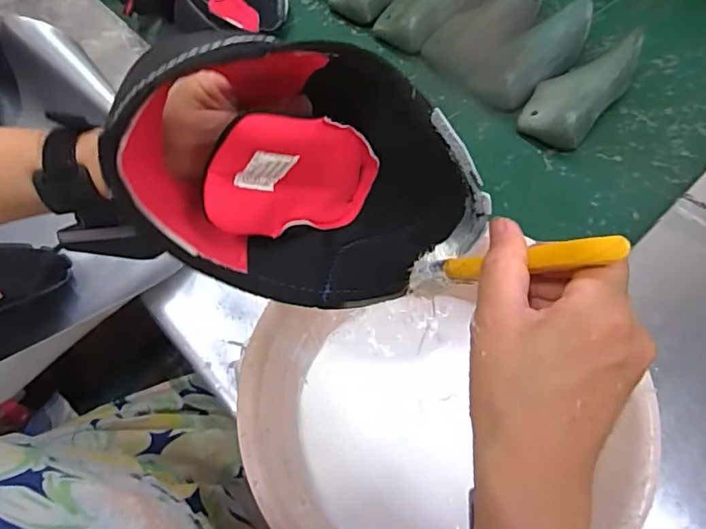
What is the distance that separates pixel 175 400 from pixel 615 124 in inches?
26.22

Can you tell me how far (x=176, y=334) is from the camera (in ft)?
1.861

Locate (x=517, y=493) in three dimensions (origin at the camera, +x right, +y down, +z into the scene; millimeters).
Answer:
(69, 96, 229)

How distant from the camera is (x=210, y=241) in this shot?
303 mm

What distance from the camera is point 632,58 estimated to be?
723 mm

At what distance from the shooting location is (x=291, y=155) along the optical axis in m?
0.285

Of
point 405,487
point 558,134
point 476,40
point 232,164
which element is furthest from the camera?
point 476,40

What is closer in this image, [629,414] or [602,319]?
[602,319]

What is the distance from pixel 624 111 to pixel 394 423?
560mm

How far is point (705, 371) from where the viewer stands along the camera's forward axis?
1.789 feet

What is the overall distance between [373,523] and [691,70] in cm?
77.3

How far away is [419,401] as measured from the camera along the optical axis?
1.676 ft

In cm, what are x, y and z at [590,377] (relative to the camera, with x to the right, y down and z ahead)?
(9.9, 4.7, 22.7)

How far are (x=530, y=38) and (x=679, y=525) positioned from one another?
622 mm

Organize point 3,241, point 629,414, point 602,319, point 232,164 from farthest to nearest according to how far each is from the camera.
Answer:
1. point 3,241
2. point 629,414
3. point 232,164
4. point 602,319

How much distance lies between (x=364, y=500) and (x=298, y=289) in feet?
0.775

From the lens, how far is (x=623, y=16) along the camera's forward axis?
2.817 feet

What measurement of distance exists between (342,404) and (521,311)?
298 mm

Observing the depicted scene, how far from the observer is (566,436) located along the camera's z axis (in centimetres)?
22.7

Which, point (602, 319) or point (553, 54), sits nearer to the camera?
point (602, 319)

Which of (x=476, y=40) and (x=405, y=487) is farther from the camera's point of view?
(x=476, y=40)

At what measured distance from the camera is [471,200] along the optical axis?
335 millimetres

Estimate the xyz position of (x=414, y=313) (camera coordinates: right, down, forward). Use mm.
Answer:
(62, 50, 549)
